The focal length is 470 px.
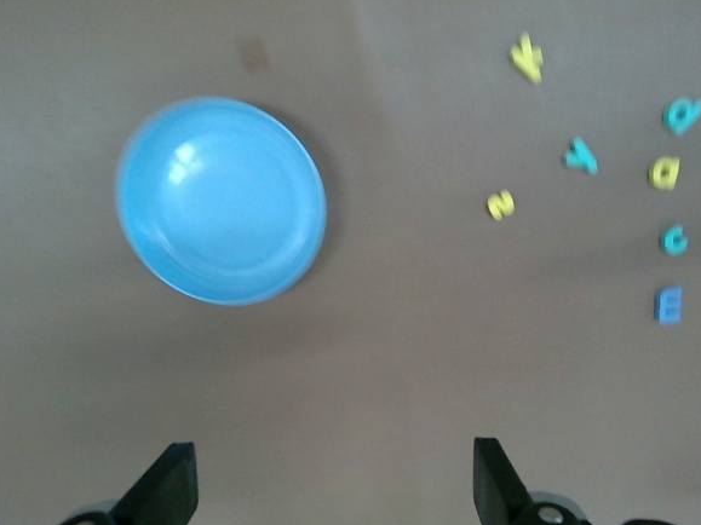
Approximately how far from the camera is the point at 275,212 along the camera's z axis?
477 millimetres

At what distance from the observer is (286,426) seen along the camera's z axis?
1.781ft

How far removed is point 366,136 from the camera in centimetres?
46.0

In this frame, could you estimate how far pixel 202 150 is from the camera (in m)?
0.463

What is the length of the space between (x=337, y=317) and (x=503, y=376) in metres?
0.199

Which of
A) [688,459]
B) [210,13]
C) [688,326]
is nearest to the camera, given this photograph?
[210,13]

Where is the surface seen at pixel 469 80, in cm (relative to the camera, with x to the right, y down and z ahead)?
(11.3, -17.4, 44.5)

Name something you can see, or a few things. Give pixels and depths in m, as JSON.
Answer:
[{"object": "blue plate", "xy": [222, 200], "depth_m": 0.476}]

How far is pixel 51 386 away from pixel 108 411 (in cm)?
6.8

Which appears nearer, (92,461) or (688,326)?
(688,326)

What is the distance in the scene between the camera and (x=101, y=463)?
56.2cm

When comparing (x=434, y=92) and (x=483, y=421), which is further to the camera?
(x=483, y=421)

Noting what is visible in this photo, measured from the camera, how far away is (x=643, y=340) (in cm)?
50.5

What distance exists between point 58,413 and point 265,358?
25.3 cm

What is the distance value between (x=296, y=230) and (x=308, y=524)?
0.373 meters

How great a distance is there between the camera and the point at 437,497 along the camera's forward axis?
56.3 cm

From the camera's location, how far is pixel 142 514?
0.115 meters

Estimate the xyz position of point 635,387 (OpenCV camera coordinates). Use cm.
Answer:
(32.6, 14.4, 52.0)
